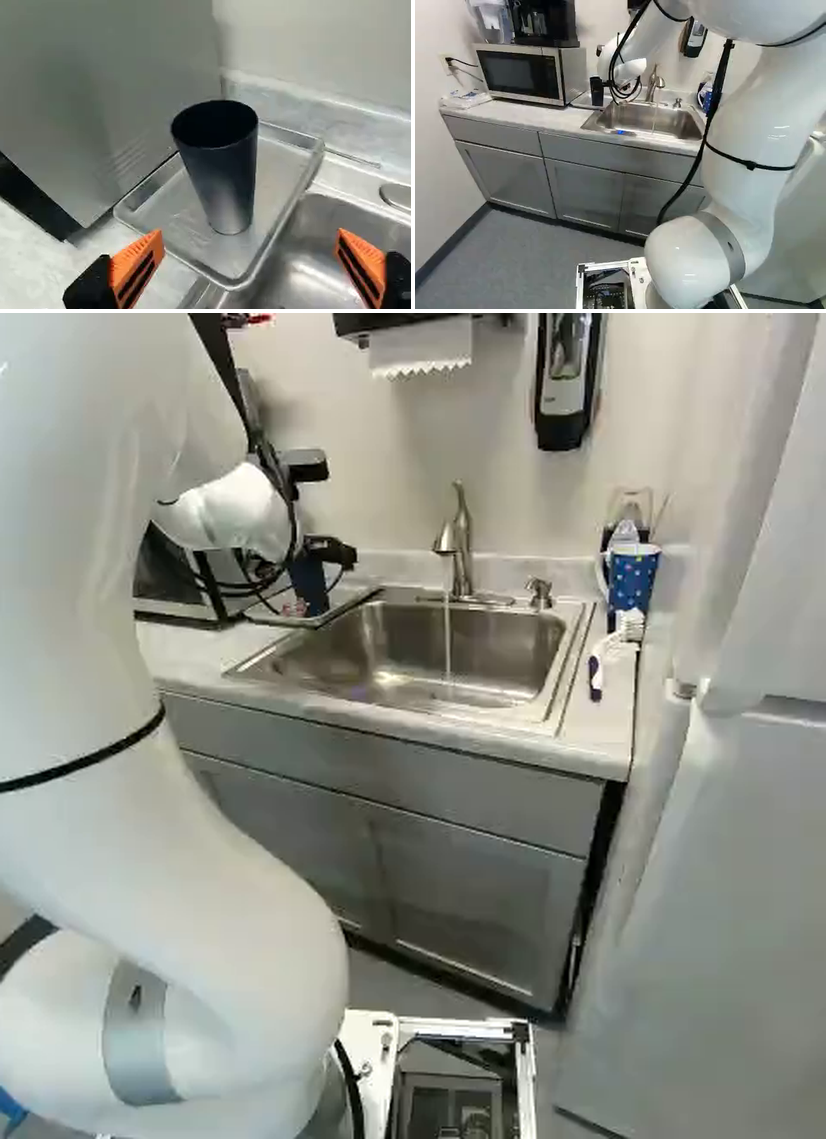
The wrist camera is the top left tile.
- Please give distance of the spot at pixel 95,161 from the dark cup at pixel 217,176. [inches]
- My estimate is 6 inches.
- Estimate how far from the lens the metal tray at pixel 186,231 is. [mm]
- Close to 321 millimetres.
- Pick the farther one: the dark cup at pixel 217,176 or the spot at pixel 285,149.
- The spot at pixel 285,149 is farther.
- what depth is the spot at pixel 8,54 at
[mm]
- Its depth is about 209 millimetres.
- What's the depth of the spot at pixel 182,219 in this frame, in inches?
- About 13 inches from the camera.
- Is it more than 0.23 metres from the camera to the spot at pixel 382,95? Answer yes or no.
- Yes.
